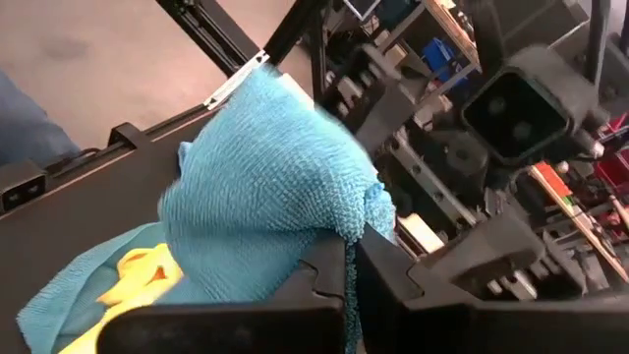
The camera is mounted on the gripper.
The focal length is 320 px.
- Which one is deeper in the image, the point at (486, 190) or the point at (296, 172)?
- The point at (486, 190)
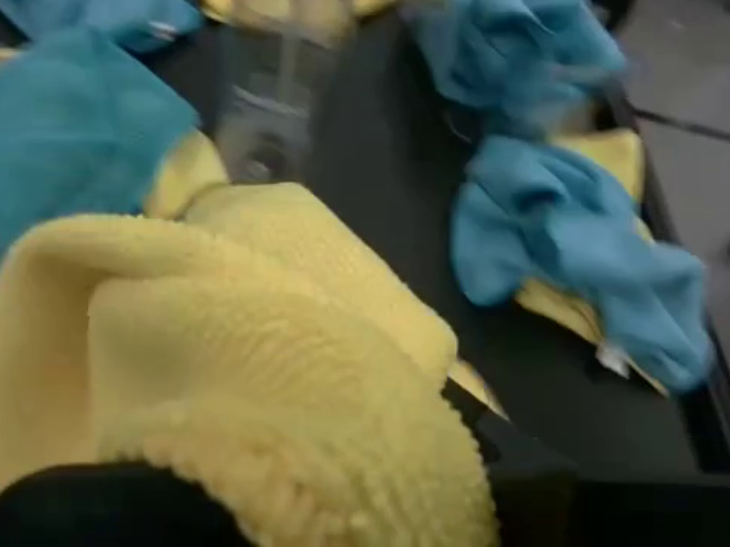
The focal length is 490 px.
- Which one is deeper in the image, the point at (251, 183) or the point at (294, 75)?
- The point at (251, 183)
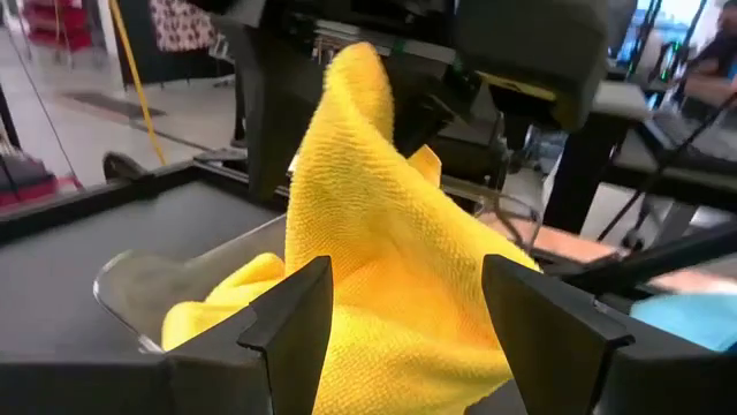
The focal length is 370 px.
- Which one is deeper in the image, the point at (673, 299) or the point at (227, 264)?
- The point at (673, 299)
